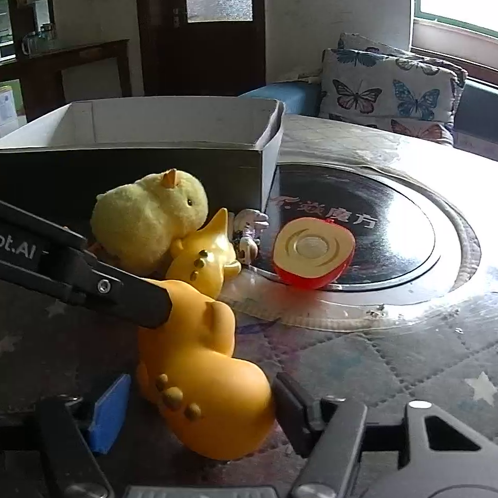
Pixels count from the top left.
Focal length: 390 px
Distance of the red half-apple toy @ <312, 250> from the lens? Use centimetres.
24.6 centimetres
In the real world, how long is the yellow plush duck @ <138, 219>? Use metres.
0.071 metres
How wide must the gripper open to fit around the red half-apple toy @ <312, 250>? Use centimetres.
5.1 centimetres
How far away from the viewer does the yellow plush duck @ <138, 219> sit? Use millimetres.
219 millimetres
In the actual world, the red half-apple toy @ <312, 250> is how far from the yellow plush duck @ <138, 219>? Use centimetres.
11.3 centimetres
